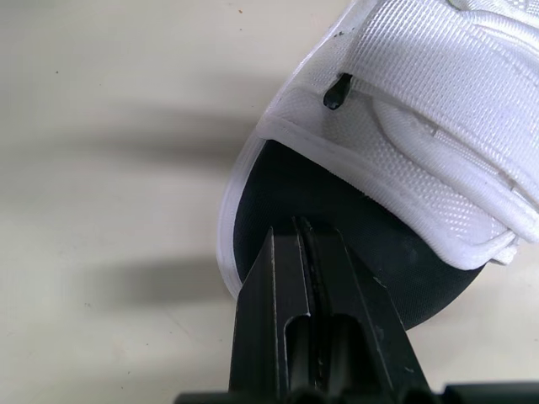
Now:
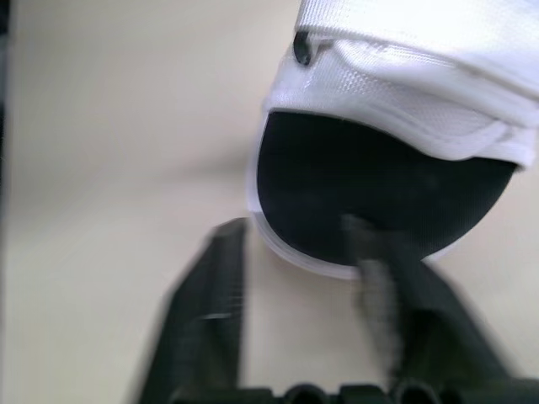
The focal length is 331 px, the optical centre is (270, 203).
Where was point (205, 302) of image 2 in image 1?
on the gripper
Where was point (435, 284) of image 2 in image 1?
on the gripper
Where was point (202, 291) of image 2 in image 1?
on the gripper
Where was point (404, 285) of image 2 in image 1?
on the gripper
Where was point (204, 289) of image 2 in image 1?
on the gripper
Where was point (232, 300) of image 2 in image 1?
on the gripper
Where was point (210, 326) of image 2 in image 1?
on the gripper
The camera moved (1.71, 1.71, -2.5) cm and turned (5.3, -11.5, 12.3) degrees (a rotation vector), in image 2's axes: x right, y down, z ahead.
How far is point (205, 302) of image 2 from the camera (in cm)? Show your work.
Match in image 1: it moves with the camera, so can't triangulate
Estimated depth ≈ 6.5 cm
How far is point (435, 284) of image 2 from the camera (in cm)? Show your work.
Match in image 1: it moves with the camera, so can't triangulate
Estimated depth ≈ 6.8 cm
